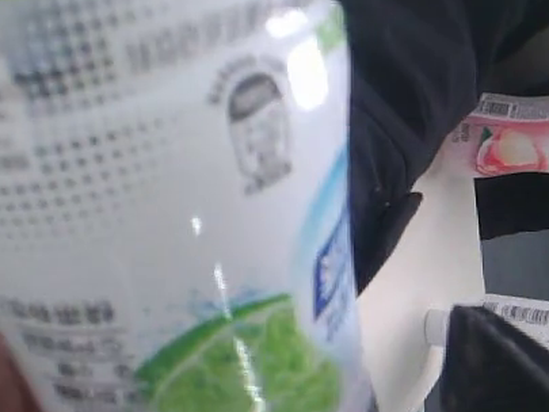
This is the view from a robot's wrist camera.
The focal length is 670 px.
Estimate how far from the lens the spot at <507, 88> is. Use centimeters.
56.7 centimetres
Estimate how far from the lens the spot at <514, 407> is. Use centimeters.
10.1 centimetres
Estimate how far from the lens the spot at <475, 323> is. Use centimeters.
11.2 centimetres
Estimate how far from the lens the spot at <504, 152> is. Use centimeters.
53.7 centimetres
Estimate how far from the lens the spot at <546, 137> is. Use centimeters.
51.7 centimetres
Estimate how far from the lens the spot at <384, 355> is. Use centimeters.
49.2 centimetres
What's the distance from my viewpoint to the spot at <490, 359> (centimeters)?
10.7 centimetres
